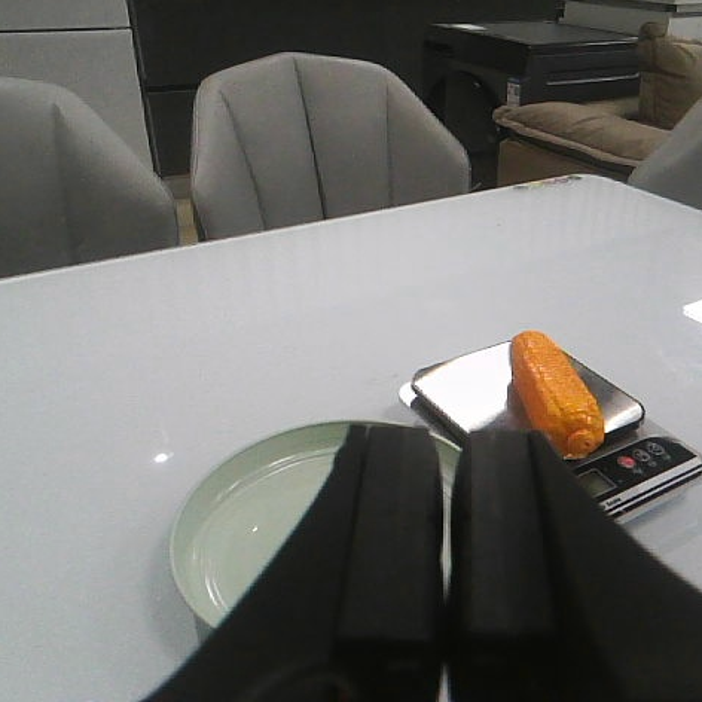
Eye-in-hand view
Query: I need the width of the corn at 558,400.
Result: 1.7 in
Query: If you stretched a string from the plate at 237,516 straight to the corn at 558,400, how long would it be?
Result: 8.6 in
